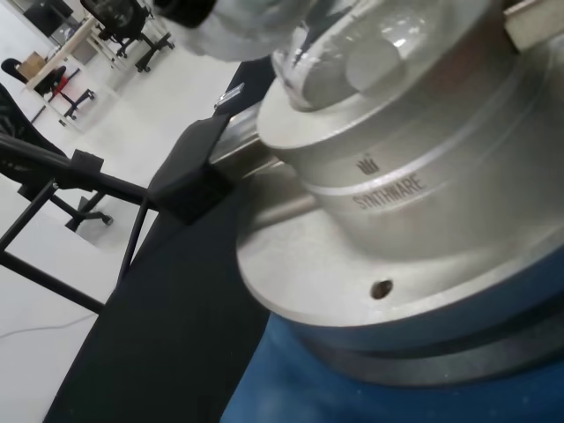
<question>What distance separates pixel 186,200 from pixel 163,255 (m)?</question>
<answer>around 0.284 m</answer>
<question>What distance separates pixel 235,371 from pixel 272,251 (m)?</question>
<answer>around 0.152 m</answer>
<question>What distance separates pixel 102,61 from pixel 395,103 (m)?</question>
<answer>around 6.385 m</answer>
